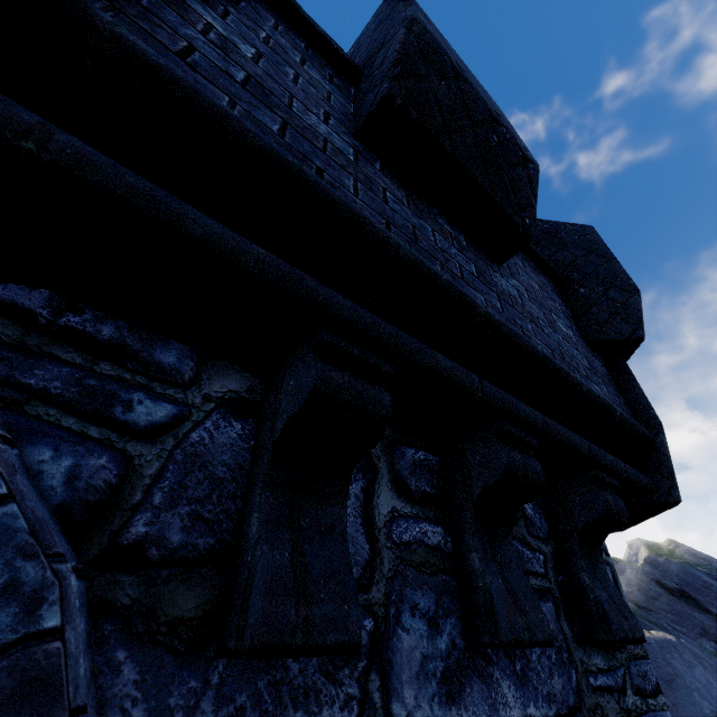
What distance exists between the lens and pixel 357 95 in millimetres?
2178

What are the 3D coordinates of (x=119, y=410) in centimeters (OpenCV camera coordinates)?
(-67, 15, 101)

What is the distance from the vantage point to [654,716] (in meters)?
1.98

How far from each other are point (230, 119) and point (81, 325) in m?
0.76

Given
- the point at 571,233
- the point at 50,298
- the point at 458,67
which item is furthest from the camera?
the point at 571,233

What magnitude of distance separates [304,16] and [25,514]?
2761 millimetres

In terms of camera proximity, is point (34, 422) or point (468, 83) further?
point (468, 83)

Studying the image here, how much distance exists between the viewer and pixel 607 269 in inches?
150

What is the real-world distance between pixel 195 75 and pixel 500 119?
202 centimetres

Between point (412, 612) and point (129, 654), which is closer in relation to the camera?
point (129, 654)

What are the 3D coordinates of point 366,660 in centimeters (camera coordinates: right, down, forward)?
(3, 94, 112)

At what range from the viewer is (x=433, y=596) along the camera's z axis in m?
1.40

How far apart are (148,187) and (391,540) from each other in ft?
4.63

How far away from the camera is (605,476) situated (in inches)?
86.7

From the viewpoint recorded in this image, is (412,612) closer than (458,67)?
Yes

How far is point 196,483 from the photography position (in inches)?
41.3

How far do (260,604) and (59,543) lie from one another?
45 centimetres

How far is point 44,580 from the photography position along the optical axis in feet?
2.31

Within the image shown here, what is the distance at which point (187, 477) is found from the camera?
1041 mm

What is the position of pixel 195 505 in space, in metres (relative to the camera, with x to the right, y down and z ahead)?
(-0.46, 0.42, 1.02)

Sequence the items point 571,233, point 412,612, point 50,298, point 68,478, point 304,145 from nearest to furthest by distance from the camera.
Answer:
point 68,478 < point 50,298 < point 412,612 < point 304,145 < point 571,233

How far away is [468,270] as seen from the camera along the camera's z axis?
2.07m

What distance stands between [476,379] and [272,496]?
3.27ft
